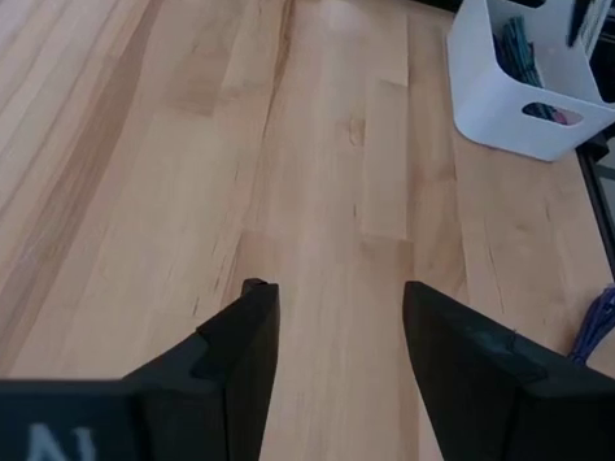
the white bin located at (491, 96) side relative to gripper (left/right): right
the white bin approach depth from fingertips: 0.313 meters
